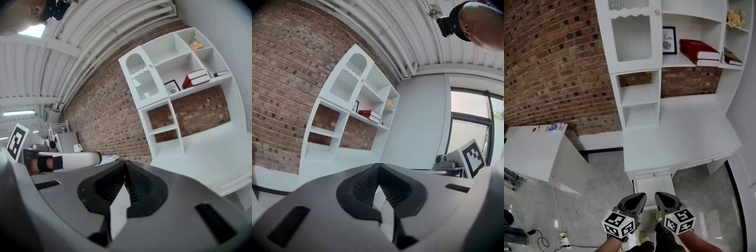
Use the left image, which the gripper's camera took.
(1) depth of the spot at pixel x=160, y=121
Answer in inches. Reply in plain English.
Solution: Somewhere near 34.5 inches.
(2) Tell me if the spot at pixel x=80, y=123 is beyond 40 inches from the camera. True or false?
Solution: true
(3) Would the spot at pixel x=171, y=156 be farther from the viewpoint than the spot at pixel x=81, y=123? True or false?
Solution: false
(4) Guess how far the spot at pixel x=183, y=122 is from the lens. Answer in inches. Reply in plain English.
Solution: Estimated at 29.1 inches.
